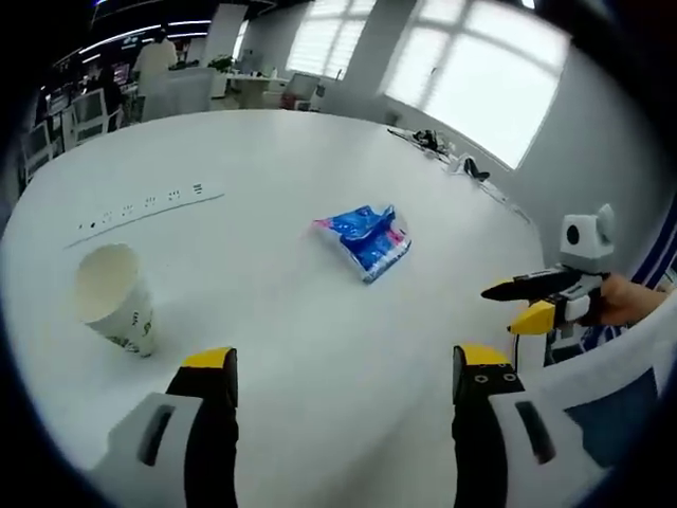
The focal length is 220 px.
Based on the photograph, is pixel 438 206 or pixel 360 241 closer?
pixel 360 241

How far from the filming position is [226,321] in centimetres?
17.7

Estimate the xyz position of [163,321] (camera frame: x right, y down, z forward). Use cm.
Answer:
(-16.9, 6.4, 14.8)

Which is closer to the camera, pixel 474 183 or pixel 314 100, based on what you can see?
pixel 474 183

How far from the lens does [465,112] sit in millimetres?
1576

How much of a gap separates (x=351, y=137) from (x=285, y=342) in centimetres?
73.6

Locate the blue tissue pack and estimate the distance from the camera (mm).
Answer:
[365,239], 295 mm

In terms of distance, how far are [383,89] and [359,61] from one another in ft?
1.927

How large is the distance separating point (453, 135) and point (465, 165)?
95.9 cm

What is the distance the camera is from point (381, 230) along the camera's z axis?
328 millimetres

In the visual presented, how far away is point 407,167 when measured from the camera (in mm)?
674

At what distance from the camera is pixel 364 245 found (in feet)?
0.968

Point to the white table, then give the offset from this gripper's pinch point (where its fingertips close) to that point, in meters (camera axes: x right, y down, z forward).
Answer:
(264,169), offset (-0.149, -0.204, 0.257)

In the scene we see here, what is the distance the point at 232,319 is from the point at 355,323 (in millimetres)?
124

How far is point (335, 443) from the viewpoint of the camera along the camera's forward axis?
5.14 inches

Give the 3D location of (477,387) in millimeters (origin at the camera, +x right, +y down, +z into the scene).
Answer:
(54, 56, 67)

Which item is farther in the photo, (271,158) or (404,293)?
(271,158)

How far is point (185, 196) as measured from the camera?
10.48 inches

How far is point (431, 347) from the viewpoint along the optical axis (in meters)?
0.227

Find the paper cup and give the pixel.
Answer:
[113, 298]
